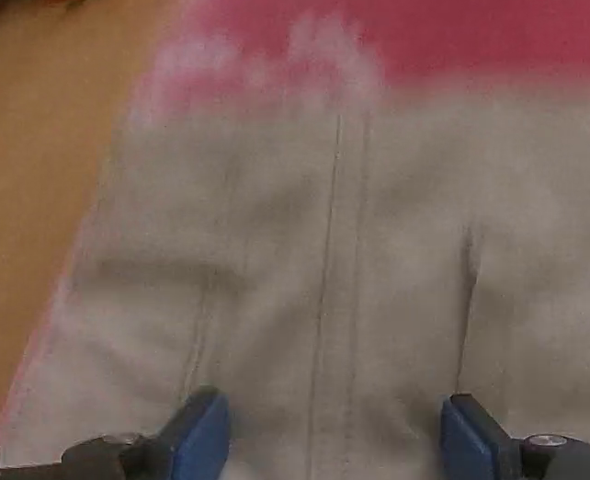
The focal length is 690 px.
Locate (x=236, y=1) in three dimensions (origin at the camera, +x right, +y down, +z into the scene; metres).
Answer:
(-0.032, -0.125, 0.346)

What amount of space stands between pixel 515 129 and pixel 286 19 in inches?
6.00

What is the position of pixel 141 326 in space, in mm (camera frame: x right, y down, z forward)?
(-40, 22, 176)

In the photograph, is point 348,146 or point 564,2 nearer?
point 348,146

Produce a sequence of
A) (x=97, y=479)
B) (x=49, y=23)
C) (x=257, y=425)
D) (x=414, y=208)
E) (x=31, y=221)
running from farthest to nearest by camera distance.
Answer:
(x=49, y=23)
(x=31, y=221)
(x=414, y=208)
(x=257, y=425)
(x=97, y=479)

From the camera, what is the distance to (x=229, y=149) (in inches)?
7.98

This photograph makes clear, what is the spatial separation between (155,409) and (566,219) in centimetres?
12.8

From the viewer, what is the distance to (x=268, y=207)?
19.2cm

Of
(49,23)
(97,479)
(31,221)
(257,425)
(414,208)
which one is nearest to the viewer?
(97,479)

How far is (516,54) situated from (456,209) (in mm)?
140

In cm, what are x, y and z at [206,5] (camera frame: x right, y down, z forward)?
(-4.9, -12.6, 35.6)

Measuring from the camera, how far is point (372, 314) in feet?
0.57

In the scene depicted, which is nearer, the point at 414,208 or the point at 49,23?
the point at 414,208

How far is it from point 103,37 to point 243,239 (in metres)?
1.07

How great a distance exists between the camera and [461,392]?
16.3 cm

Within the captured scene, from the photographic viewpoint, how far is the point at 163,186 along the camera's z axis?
197 mm

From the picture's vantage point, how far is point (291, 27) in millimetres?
319

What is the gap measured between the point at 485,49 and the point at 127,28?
3.239 ft

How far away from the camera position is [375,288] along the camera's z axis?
178 millimetres

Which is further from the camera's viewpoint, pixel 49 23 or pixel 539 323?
pixel 49 23

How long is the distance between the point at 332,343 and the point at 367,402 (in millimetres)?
18

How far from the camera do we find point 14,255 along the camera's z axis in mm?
860

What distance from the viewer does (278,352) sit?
170 millimetres
